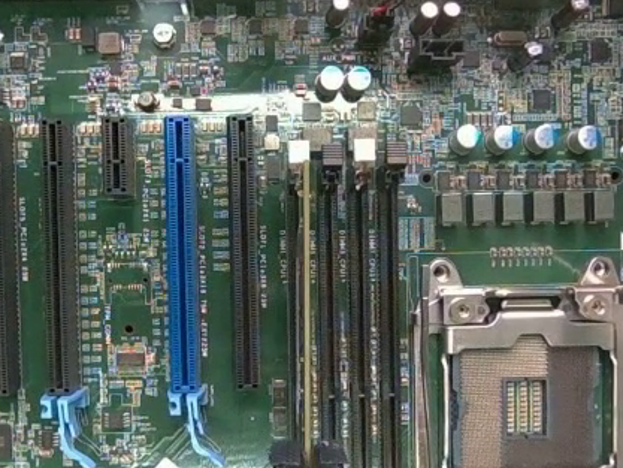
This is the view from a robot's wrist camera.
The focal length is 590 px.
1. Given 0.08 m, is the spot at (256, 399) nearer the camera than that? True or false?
false
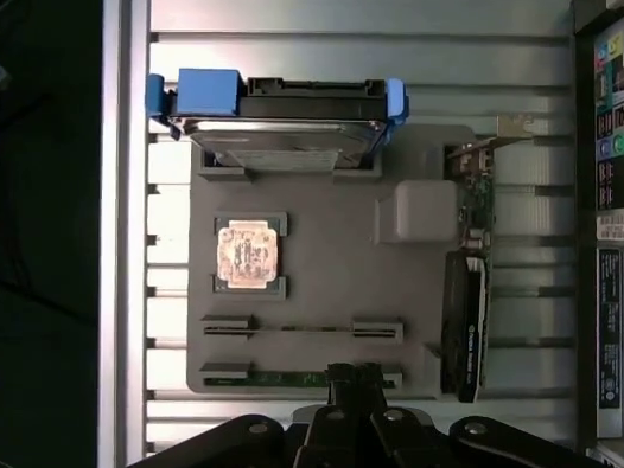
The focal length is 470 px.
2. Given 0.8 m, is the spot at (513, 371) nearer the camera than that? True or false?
true
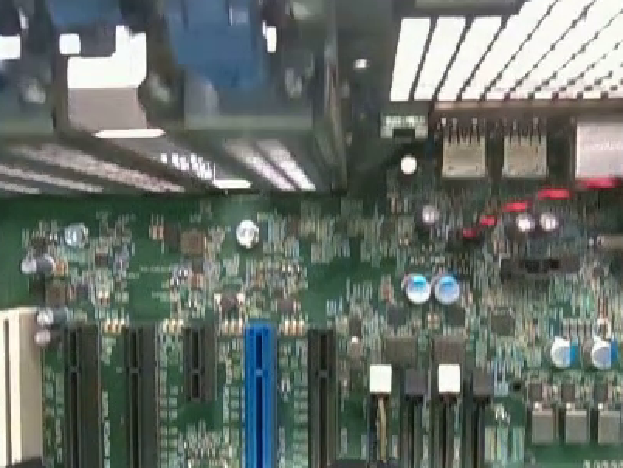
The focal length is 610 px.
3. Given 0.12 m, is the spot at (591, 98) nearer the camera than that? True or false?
false
